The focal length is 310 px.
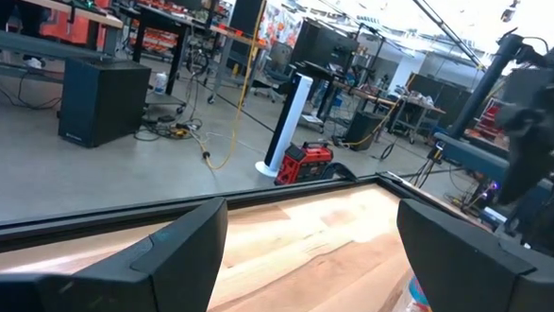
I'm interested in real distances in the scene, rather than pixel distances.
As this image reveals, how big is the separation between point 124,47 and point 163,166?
6.267 feet

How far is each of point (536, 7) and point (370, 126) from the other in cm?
259.5

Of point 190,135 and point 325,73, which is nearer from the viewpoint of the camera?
point 190,135

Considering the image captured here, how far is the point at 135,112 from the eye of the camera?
2.458 metres

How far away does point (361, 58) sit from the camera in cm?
497.0

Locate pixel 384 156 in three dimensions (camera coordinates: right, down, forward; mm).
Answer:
(1506, 7, 4225)

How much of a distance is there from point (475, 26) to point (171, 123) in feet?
14.541

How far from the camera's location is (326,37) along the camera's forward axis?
3771 millimetres

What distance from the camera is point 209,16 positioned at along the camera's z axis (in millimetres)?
3211

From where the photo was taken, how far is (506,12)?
13.470 ft

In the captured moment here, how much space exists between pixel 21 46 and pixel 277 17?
11.405 ft

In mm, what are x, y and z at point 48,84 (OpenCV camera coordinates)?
(-2113, -660, 2869)

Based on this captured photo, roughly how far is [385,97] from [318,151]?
2.775 m

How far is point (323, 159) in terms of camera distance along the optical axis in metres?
2.491

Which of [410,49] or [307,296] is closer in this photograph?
[307,296]

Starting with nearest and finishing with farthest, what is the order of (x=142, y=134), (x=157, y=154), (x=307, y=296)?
(x=307, y=296), (x=157, y=154), (x=142, y=134)

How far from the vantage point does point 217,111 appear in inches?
153.88

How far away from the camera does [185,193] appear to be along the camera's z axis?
77.76 inches

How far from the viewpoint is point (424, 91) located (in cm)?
466.0

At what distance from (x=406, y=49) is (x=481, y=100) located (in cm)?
430.3

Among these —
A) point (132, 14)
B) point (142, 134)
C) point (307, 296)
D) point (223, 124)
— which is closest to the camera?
point (307, 296)

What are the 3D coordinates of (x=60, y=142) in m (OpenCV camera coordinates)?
(-1.421, -0.090, 2.036)

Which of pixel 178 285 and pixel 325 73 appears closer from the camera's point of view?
pixel 178 285
